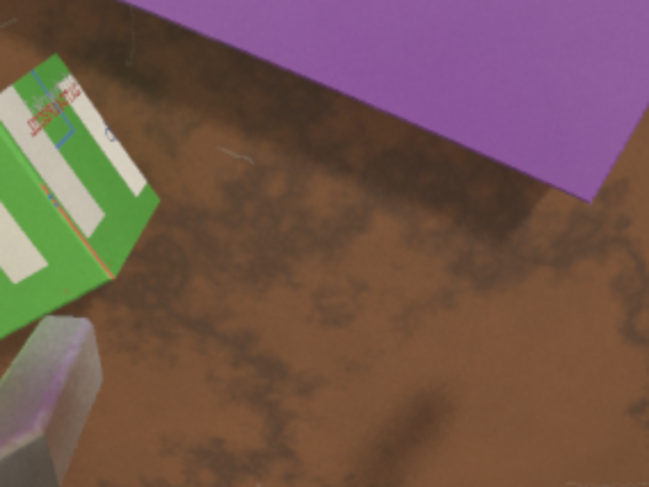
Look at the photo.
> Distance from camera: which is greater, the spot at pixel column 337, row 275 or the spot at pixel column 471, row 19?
the spot at pixel column 337, row 275
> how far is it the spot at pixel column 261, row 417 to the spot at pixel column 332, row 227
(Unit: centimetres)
6.2 centimeters
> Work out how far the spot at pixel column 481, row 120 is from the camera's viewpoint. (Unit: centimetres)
13.9 centimeters
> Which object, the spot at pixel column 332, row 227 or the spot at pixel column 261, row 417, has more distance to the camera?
the spot at pixel column 261, row 417
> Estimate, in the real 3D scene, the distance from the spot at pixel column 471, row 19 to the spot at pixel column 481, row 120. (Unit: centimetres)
1.9 centimeters
